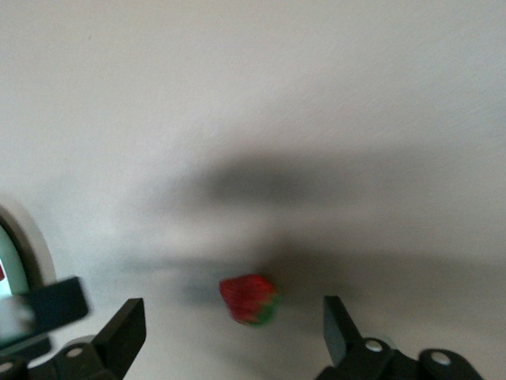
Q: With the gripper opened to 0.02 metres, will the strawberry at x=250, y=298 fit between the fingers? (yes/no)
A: No
